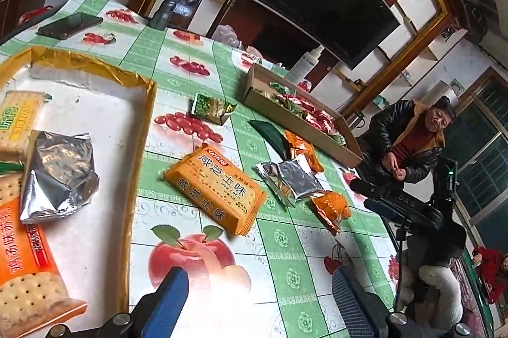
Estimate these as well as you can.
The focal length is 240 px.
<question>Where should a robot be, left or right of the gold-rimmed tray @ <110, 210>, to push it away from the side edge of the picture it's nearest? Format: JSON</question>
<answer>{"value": "left"}</answer>
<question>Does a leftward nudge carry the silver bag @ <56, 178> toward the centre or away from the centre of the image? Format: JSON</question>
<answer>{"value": "away from the centre"}</answer>
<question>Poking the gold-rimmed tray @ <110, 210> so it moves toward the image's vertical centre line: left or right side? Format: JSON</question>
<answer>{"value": "left"}</answer>
